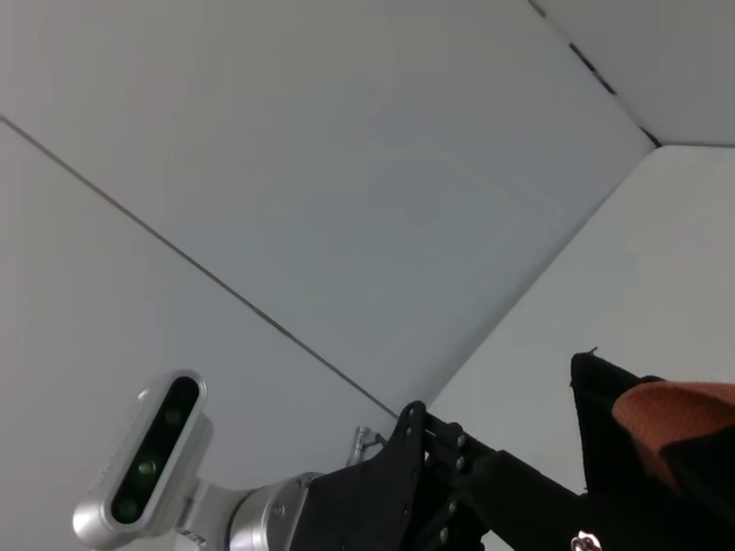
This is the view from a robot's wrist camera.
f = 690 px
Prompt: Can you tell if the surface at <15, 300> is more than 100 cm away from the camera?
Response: no

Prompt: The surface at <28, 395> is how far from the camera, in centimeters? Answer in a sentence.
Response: From where the picture was taken, the surface at <28, 395> is about 66.9 cm away.

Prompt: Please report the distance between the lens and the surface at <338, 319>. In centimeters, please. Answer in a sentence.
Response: By my estimate, the surface at <338, 319> is 73.9 cm from the camera.

